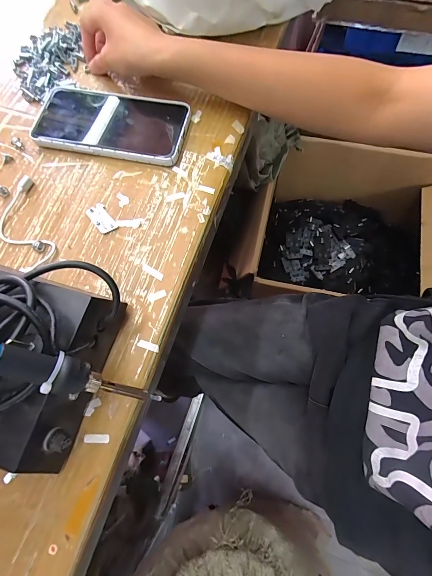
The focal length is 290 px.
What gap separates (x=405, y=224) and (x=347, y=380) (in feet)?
2.535

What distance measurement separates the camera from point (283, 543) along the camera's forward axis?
0.422 metres

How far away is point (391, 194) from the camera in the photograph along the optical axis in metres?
0.881

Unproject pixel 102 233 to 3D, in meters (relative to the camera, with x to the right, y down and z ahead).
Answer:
(-0.112, -0.053, 0.287)

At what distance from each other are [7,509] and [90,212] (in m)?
0.256

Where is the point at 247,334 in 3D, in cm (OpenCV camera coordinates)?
(5.0, 7.3, 45.9)

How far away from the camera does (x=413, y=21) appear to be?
58.1 cm

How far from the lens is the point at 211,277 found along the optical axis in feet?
3.107

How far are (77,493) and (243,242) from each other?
0.739 metres

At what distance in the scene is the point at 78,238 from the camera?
288mm

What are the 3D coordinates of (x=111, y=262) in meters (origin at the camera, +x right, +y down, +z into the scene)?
(-0.101, -0.024, 0.280)

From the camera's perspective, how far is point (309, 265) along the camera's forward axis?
0.903 metres

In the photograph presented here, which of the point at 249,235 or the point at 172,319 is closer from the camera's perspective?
the point at 172,319

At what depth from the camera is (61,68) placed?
35.7 cm

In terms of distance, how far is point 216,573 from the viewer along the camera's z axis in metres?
0.349

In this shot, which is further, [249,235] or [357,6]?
[249,235]

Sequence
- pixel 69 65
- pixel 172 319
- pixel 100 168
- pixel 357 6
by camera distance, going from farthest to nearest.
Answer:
pixel 357 6 → pixel 69 65 → pixel 100 168 → pixel 172 319

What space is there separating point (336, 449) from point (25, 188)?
46.5 centimetres

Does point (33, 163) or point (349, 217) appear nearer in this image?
point (33, 163)

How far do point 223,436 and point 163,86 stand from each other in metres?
0.968

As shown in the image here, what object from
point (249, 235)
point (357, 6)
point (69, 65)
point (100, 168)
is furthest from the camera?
point (249, 235)

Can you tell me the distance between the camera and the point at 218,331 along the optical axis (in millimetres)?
463

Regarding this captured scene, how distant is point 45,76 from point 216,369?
1.479ft
